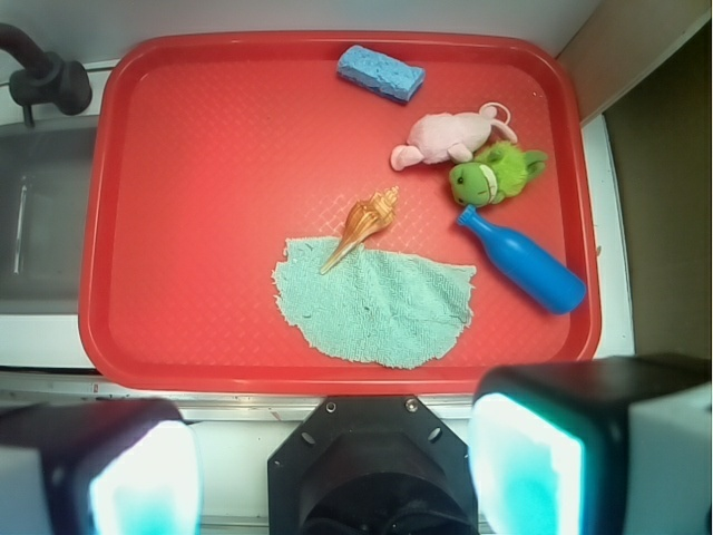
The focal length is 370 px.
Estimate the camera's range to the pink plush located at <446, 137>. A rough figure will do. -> The pink plush located at <446, 137> sits about 0.28 m away.
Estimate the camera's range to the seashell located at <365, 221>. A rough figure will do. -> The seashell located at <365, 221> sits about 0.28 m away.
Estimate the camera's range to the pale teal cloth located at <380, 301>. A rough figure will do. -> The pale teal cloth located at <380, 301> sits about 0.29 m away.
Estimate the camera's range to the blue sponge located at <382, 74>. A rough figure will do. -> The blue sponge located at <382, 74> sits about 0.30 m away.
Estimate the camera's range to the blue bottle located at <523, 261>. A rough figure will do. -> The blue bottle located at <523, 261> sits about 0.27 m away.
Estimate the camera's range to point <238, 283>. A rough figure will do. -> Point <238, 283> sits about 0.30 m away.
